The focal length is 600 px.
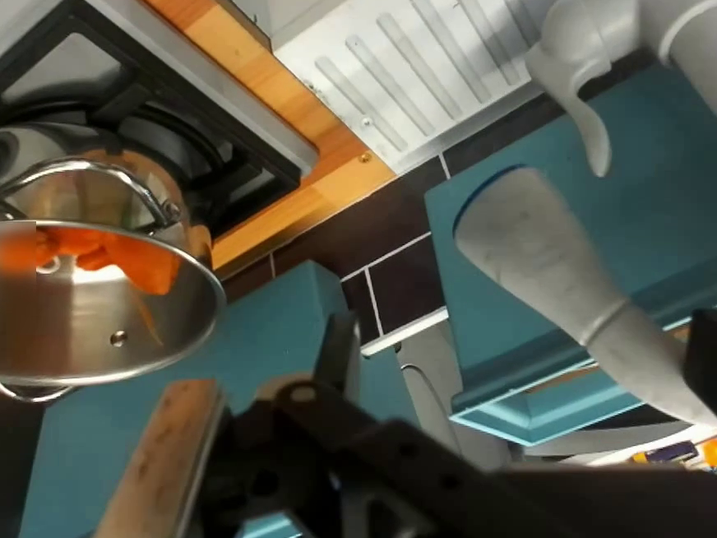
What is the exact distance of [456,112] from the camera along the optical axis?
0.33 m

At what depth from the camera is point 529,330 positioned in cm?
24.9

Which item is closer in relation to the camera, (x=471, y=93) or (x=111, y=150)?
(x=111, y=150)

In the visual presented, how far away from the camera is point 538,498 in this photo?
3.24 inches

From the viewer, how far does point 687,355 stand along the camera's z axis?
0.508ft

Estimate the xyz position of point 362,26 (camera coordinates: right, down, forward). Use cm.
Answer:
(0.2, -11.5, 28.6)

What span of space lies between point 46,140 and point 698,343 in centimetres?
25.1

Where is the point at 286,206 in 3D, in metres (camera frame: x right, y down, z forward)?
(-0.045, -0.039, 0.386)

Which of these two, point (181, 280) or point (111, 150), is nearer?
point (111, 150)

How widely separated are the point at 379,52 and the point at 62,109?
0.14 metres

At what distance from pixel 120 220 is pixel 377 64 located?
147 millimetres

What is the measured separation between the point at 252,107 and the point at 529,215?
0.558 ft

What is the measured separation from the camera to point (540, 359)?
0.786 feet

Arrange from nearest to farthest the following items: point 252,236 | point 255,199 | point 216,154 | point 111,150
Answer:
1. point 111,150
2. point 216,154
3. point 255,199
4. point 252,236

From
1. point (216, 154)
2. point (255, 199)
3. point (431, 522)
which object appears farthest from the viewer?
point (255, 199)

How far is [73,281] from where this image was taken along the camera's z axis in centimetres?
33.2

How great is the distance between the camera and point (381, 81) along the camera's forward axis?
31.2 cm

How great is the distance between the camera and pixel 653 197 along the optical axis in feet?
0.77

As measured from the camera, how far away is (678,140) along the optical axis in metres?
0.24

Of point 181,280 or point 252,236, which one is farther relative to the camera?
point 252,236

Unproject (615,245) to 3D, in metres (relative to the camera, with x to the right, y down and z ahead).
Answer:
(0.104, -0.010, 0.235)

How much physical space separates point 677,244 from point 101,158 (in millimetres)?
227

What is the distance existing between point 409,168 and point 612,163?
0.14m
